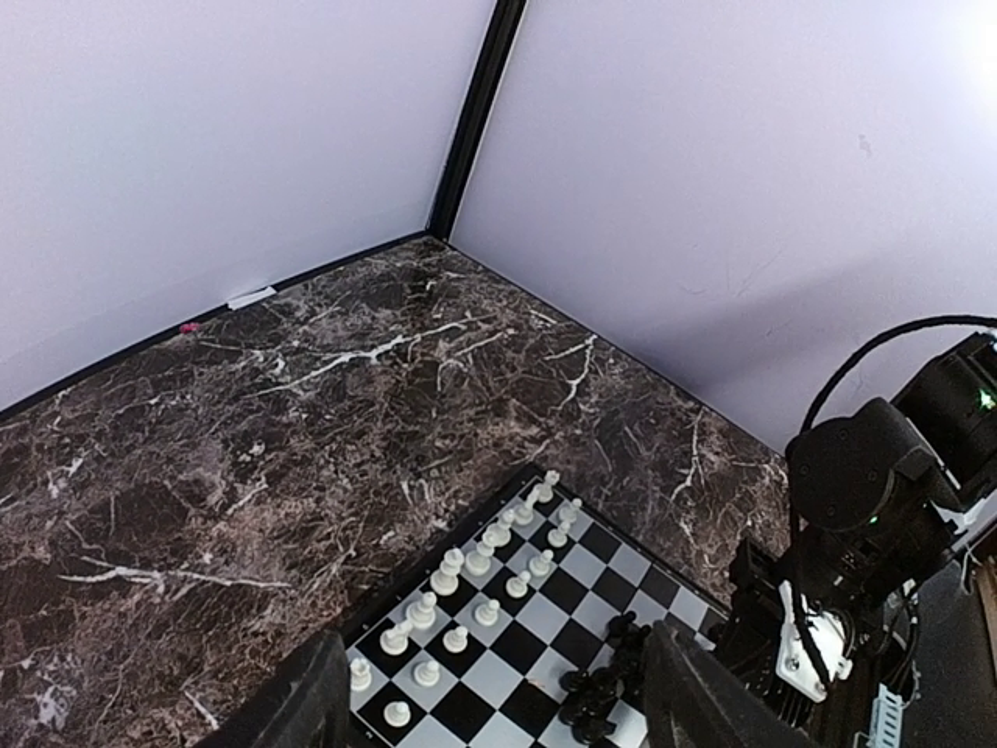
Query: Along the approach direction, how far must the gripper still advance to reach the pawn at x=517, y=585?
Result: roughly 20.7 centimeters
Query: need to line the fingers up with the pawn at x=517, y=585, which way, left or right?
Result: right
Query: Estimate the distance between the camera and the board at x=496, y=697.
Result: roughly 30.1 centimeters
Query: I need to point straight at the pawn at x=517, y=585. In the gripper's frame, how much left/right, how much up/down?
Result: 2.0 centimeters right, 19.4 centimeters down
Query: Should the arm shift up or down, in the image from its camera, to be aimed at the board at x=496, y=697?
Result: down
